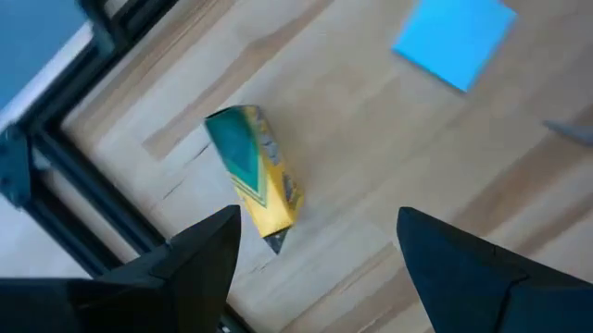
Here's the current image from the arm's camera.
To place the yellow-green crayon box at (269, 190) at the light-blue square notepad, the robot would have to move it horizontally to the right in the image.
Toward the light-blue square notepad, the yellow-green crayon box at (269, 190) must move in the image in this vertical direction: up.
